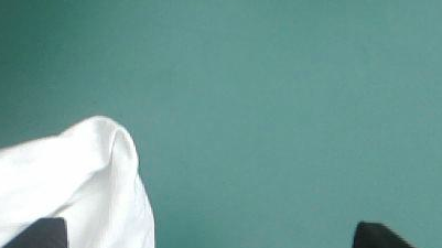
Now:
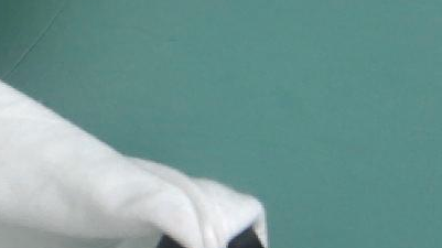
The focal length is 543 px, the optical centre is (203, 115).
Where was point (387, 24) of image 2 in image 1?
[384, 167]
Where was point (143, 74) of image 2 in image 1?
[173, 193]
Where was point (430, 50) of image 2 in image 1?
[420, 193]
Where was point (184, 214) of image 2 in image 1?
moved
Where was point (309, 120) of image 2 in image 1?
[308, 245]
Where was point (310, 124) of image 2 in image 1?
out of view
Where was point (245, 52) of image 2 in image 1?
[259, 181]
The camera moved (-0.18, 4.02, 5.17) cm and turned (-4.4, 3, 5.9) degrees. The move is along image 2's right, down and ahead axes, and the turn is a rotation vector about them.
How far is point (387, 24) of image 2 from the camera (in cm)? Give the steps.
In image 1: (384, 167)
Lens distortion: small
Corrected for the turn = (384, 167) rotated by (4.4, -3, -5.9) degrees = (355, 108)
Parallax in y = 108 - 24 = 84 px
Pixels from centre = 108 - 115 = -7 px
Depth = (focal length × move down - pixels from centre × move ahead) / parallax = (543 × 4.02 - (-7) × 5.17) / 84 = (2182.86 - (-36.19)) / 84 = 2219.05 / 84 = 26.4 cm
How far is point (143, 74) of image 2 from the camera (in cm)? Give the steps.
In image 1: (173, 193)
Lens distortion: small
Corrected for the turn = (173, 193) rotated by (4.4, -3, -5.9) degrees = (151, 155)
Parallax in y = 155 - 74 = 81 px
Pixels from centre = 155 - 115 = 40 px
Depth = (focal length × move down - pixels from centre × move ahead) / parallax = (543 × 4.02 - 40 × 5.17) / 81 = (2182.86 - 206.8) / 81 = 1976.06 / 81 = 24.4 cm
